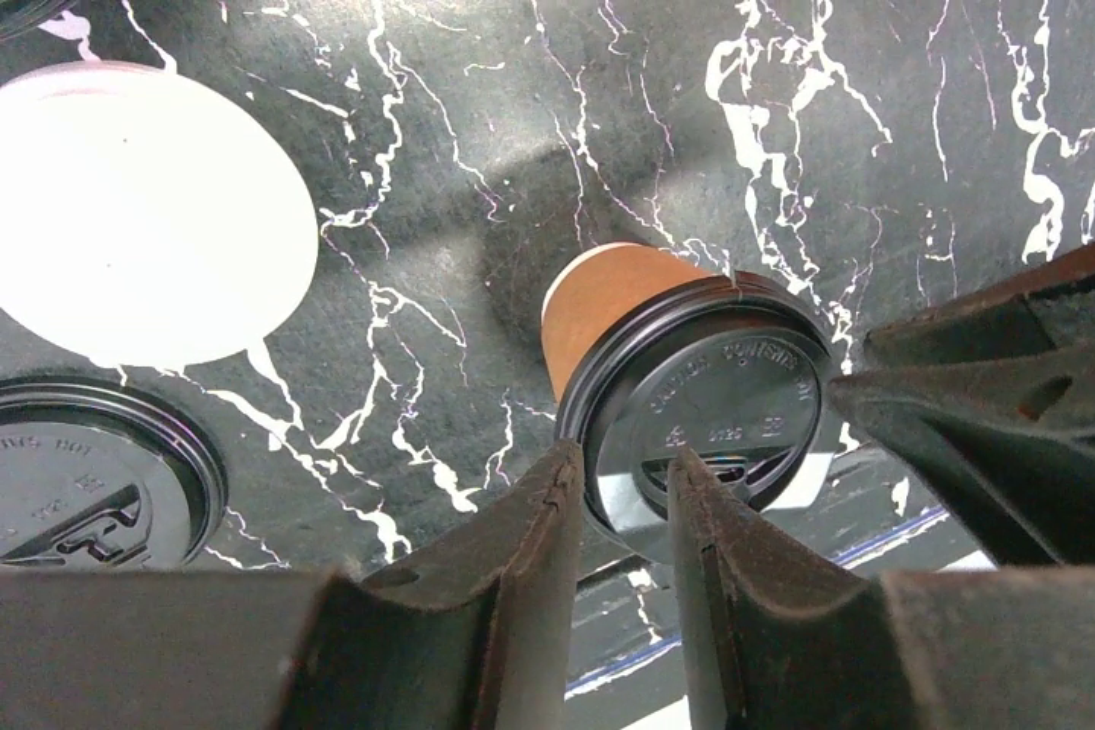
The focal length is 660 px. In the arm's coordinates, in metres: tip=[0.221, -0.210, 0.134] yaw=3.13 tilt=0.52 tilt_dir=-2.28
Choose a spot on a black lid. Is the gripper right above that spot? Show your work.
Black lid: pixel (114, 493)
Going straight down, the gripper lands at: (599, 411)
Error right in the image ≈ -0.144 m
Error up in the image ≈ -0.055 m
Image right, in the arm's axes = (cos(yaw), sin(yaw)) = (cos(3.13), sin(3.13)) = (-1.000, 0.012)
Image up, in the arm's axes = (-sin(yaw), cos(yaw)) = (-0.012, -1.000)
Move = error right × image right + error up × image up = -0.144 × (-1.000, 0.012) + (-0.055) × (-0.012, -1.000) = (0.145, 0.053) m
Goal = tip + move = (0.221, -0.210) + (0.145, 0.053) = (0.366, -0.157) m
Distance to move = √(0.145² + 0.053²) = 0.154 m
Lined up (within 0.02 m)? 0.154 ≥ 0.02, so no
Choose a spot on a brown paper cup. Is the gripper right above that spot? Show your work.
Brown paper cup: pixel (619, 274)
Going straight down, the gripper lands at: (599, 411)
Error right in the image ≈ 0.024 m
Error up in the image ≈ 0.015 m
Image right, in the arm's axes = (cos(yaw), sin(yaw)) = (cos(3.13), sin(3.13)) = (-1.000, 0.012)
Image up, in the arm's axes = (-sin(yaw), cos(yaw)) = (-0.012, -1.000)
Move = error right × image right + error up × image up = 0.024 × (-1.000, 0.012) + 0.015 × (-0.012, -1.000) = (-0.024, -0.015) m
Goal = tip + move = (0.221, -0.210) + (-0.024, -0.015) = (0.197, -0.225) m
Distance to move = √((-0.024)² + (-0.015)²) = 0.028 m
Lined up (within 0.02 m)? 0.028 ≥ 0.02, so no
